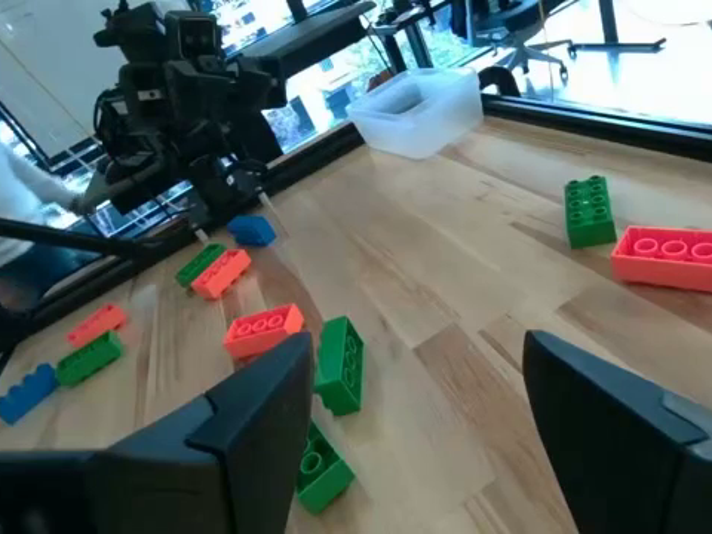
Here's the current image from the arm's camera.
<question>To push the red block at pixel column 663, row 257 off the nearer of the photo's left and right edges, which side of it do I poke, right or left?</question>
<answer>left</answer>
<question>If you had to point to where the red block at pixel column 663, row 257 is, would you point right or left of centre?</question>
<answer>right</answer>
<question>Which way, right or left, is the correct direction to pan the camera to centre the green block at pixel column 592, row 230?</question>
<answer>right</answer>
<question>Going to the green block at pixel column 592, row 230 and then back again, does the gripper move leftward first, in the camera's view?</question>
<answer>no</answer>
